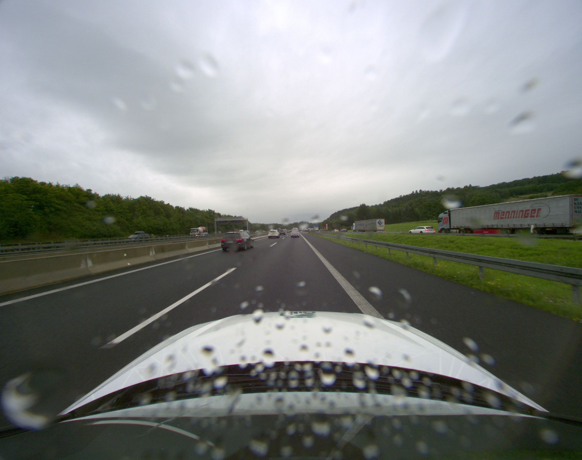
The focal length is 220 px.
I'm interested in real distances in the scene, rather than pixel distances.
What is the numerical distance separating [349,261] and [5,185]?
199 feet

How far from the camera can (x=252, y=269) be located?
860cm

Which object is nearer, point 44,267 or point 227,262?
point 44,267

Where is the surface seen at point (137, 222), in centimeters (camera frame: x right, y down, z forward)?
(-4382, -171, 6077)

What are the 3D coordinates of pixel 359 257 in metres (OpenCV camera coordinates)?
(3.56, 1.56, 12.13)

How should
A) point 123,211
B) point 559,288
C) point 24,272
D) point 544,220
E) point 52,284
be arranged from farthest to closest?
point 123,211 > point 544,220 > point 52,284 > point 24,272 > point 559,288

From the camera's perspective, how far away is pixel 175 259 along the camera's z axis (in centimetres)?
1226

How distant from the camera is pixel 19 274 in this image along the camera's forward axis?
19.4 feet

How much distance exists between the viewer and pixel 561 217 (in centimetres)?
2079

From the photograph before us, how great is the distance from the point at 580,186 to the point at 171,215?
107m

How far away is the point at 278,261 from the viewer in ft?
35.0

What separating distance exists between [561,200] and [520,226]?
13.8ft

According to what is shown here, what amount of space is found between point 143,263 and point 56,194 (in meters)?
56.3

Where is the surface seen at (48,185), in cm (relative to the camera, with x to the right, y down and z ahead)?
(-5444, -931, 4801)

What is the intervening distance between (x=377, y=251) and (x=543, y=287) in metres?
8.26

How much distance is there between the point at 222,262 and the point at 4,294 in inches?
254

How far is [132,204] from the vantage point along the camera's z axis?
68386 mm

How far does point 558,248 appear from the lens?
855cm

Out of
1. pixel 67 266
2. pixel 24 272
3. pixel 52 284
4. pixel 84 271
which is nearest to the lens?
pixel 24 272

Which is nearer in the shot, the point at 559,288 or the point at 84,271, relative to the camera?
the point at 559,288

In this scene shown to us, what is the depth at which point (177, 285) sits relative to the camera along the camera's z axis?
623 cm

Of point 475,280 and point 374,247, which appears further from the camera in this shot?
point 374,247

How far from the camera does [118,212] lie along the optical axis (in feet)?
191
